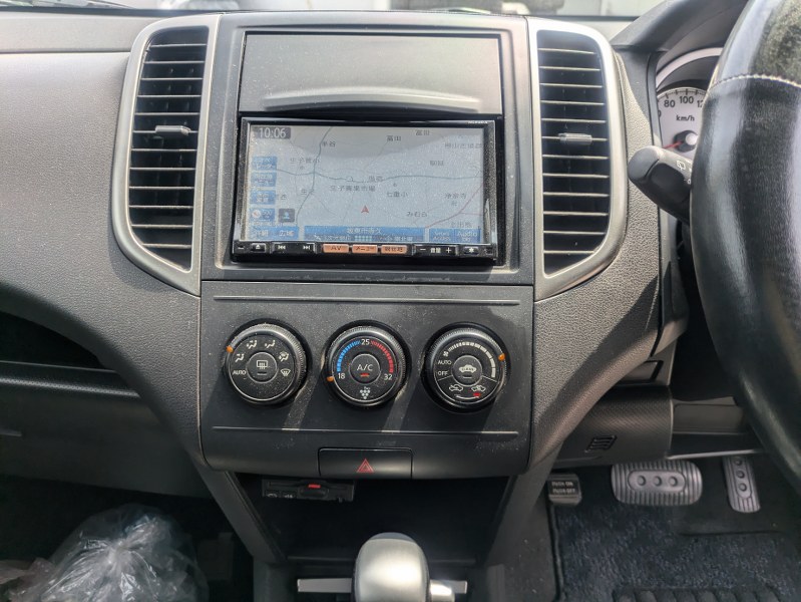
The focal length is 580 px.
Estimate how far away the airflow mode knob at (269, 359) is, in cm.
36.9
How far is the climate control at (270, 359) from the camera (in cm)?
36.9
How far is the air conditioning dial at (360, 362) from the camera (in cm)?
36.9
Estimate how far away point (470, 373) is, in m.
0.357
